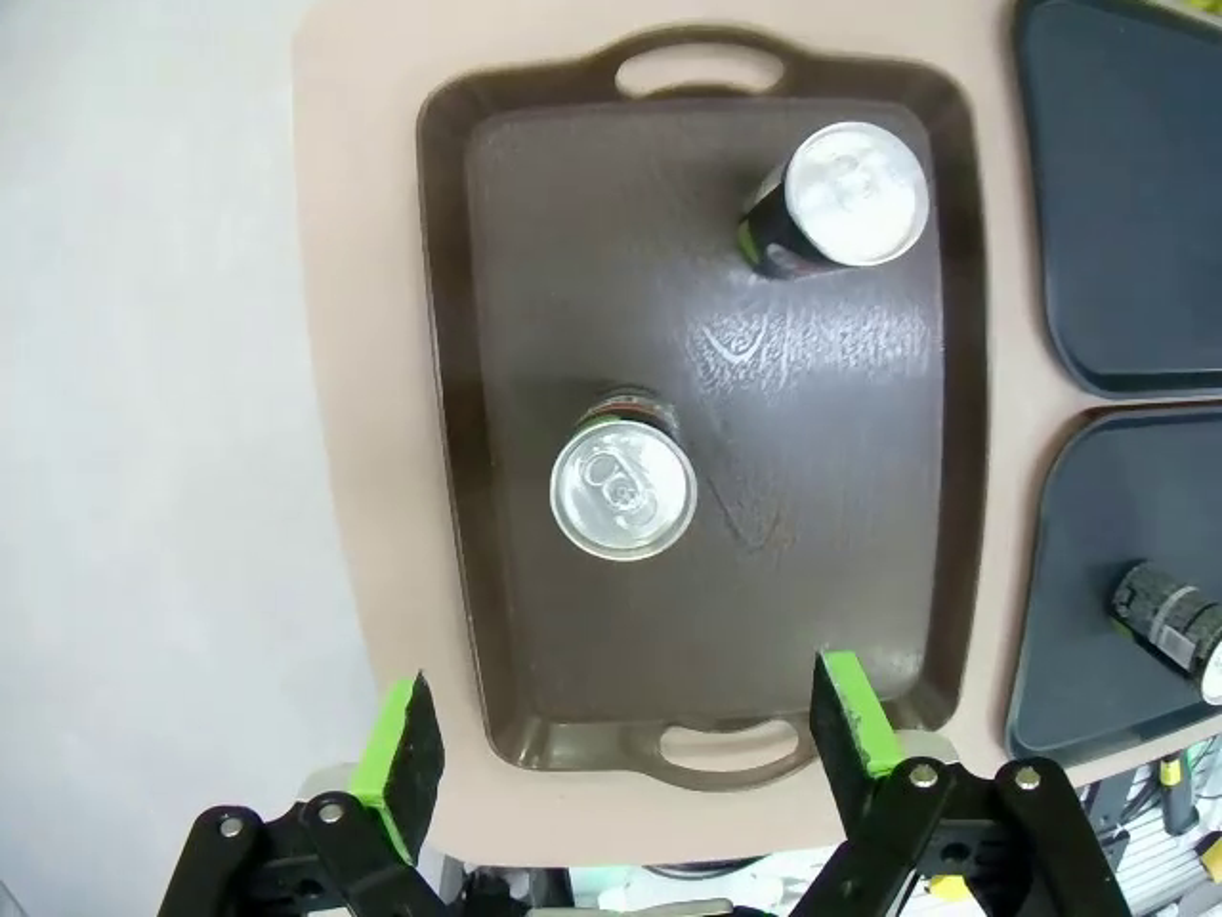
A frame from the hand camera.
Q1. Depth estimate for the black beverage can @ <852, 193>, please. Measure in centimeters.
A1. approx. 22.0 cm

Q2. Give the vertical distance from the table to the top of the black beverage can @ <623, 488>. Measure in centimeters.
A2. approx. 12.2 cm

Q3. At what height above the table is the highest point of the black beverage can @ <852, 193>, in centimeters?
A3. approx. 12.0 cm

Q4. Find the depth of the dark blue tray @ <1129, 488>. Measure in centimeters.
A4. approx. 35.7 cm

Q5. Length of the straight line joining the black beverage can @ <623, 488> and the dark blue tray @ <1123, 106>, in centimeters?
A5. approx. 39.4 cm

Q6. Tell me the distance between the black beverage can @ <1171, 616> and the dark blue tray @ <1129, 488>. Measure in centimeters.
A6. approx. 8.9 cm

